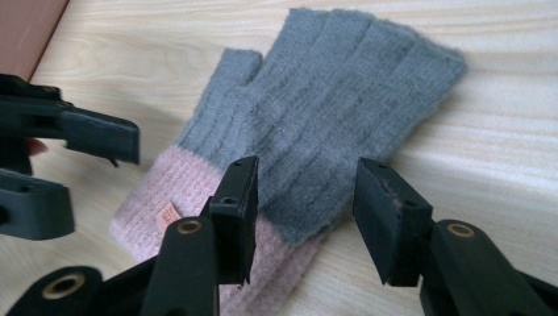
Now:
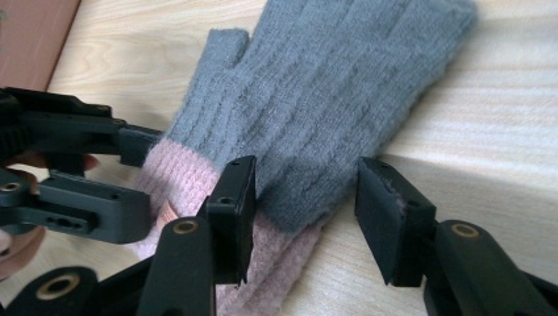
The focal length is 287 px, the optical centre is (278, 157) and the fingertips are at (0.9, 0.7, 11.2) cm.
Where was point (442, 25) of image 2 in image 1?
[438, 70]
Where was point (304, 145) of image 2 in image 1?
[309, 162]
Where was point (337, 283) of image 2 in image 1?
[332, 290]
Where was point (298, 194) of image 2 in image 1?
[302, 207]
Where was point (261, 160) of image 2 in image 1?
[267, 171]
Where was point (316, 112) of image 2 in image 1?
[322, 133]
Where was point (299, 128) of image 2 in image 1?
[305, 146]
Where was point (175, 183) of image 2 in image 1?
[182, 188]
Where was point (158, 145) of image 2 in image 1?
[168, 150]
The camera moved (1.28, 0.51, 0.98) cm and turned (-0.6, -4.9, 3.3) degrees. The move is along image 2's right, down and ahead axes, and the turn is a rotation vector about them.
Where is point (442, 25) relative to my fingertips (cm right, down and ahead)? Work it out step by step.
Same point in image 1: (438, 70)
Lens distortion: small
Without the rotation = (438, 70) rotated by (0.6, 4.9, -3.3) degrees = (467, 52)
Shift in y = 52 - 25 = 27 px
Pixels from centre = 52 - 157 = -105 px
Depth = (focal length * move down - pixels from centre * move ahead) / shift = (287 * 0.51 - (-105) * 0.98) / 27 = (146.37 - (-102.9)) / 27 = 249.27 / 27 = 9.2 cm
Right of the camera = (x - centre x) * depth / focal length = (442 - 278) * 9.2 / 287 = 5.3 cm
Down from the camera = (y - centre y) * depth / focal length = (25 - 157) * 9.2 / 287 = -4.2 cm
Offset = (right, down, depth) - fingertips = (5.3, -4.2, 9.2) - (0.9, 0.7, 11.2) = (4.4, -4.9, -2.0) cm
Between the fingers? no
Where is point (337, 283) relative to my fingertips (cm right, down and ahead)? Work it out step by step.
Same point in image 1: (332, 290)
Lens distortion: small
Without the rotation = (332, 290) rotated by (0.6, 4.9, -3.3) degrees = (365, 285)
Shift in x = 365 - 337 = 28 px
Pixels from centre = 365 - 278 = 87 px
Depth = (focal length * move right - pixels from centre * move ahead) / shift = (287 * 1.28 - 87 * 0.98) / 28 = (367.36 - 85.26) / 28 = 282.1 / 28 = 10.1 cm
Right of the camera = (x - centre x) * depth / focal length = (337 - 278) * 10.1 / 287 = 2.1 cm
Down from the camera = (y - centre y) * depth / focal length = (283 - 157) * 10.1 / 287 = 4.4 cm
Offset = (right, down, depth) - fingertips = (2.1, 4.4, 10.1) - (0.9, 0.7, 11.2) = (1.2, 3.7, -1.1) cm
Between the fingers? no
